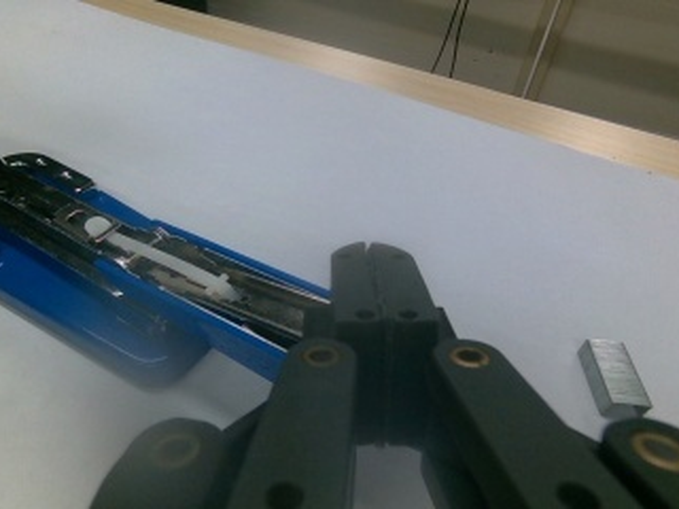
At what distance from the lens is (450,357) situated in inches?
2.75

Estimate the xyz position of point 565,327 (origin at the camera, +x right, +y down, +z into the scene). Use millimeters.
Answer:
(83, 27, 170)

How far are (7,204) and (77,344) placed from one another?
60 millimetres

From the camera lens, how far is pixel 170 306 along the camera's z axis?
12.7 cm

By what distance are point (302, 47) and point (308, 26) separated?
3.677 feet

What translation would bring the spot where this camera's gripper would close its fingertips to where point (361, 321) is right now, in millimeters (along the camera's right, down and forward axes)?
(-2, 3, -33)

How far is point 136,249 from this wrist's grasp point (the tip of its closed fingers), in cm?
7.3

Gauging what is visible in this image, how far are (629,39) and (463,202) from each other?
3.987 ft

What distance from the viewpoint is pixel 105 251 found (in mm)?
139

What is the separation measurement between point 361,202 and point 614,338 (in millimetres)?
115

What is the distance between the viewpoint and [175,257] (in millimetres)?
137

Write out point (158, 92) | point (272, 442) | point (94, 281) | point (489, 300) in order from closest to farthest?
point (272, 442), point (94, 281), point (489, 300), point (158, 92)

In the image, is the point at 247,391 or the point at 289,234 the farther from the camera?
the point at 289,234

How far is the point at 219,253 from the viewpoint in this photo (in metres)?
0.139

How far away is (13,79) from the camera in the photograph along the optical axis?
27.9 cm

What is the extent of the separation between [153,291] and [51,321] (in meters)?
0.045

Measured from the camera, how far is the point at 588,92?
1.230 metres

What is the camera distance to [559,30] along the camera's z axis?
1.171 meters

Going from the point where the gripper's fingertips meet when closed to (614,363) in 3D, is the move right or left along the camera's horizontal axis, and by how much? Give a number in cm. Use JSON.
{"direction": "right", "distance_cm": 8.4}

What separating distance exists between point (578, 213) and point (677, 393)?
0.311 feet

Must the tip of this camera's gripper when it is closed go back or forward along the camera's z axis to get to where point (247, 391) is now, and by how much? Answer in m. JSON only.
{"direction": "forward", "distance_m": 0.029}

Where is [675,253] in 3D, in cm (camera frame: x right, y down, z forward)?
(14.8, 0.0, 20.6)

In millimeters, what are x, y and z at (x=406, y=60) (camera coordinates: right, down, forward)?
(193, -565, 1342)

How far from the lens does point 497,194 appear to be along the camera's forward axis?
0.228 metres

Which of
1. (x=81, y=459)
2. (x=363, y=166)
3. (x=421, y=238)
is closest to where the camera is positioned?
(x=81, y=459)

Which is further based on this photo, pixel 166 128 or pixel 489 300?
pixel 166 128
